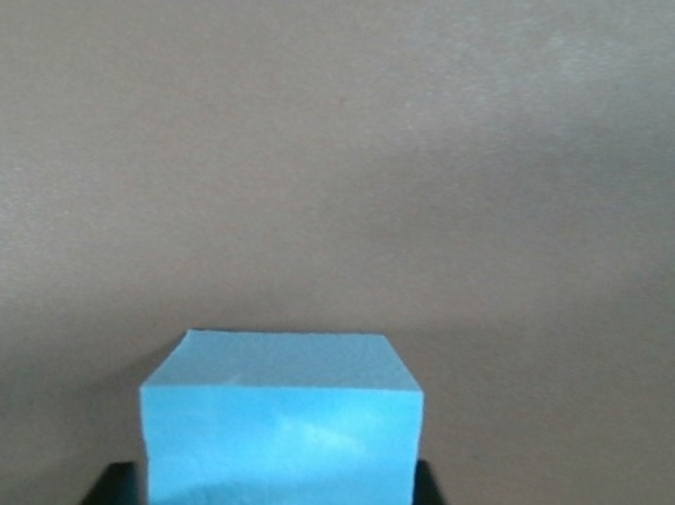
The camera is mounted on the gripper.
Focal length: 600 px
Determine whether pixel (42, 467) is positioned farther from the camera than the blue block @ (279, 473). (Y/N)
Y
